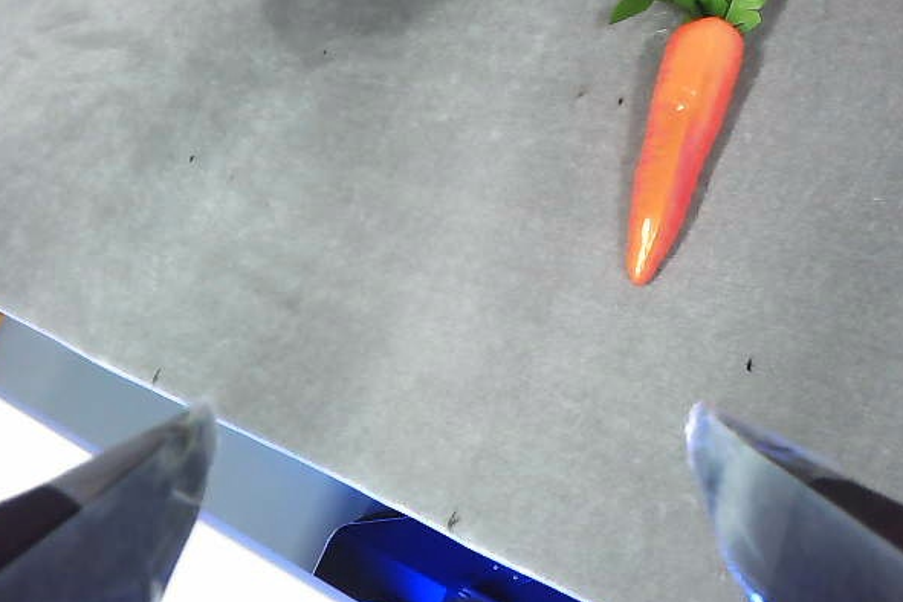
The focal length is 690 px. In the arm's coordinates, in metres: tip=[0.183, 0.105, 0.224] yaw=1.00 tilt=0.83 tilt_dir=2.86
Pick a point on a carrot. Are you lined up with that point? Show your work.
Carrot: at (686, 139)
Where the gripper would land if lowered straight down: (594, 525)
Gap right in the picture ≈ 0.063 m
Gap up in the picture ≈ 0.178 m
Picture right, in the arm's axes = (cos(yaw), sin(yaw)) = (cos(1.00), sin(1.00)) = (0.540, 0.841)
Picture up, in the arm's axes = (-sin(yaw), cos(yaw)) = (-0.841, 0.540)
Move = gap right × picture right + gap up × picture up = 0.063 × (0.540, 0.841) + 0.178 × (-0.841, 0.540) = (-0.116, 0.149) m
Target = tip + move = (0.183, 0.105) + (-0.116, 0.149) = (0.067, 0.254) m
Distance to move = √((-0.116)² + 0.149²) = 0.189 m
Lined up (within 0.02 m)? 0.189 ≥ 0.02, so no
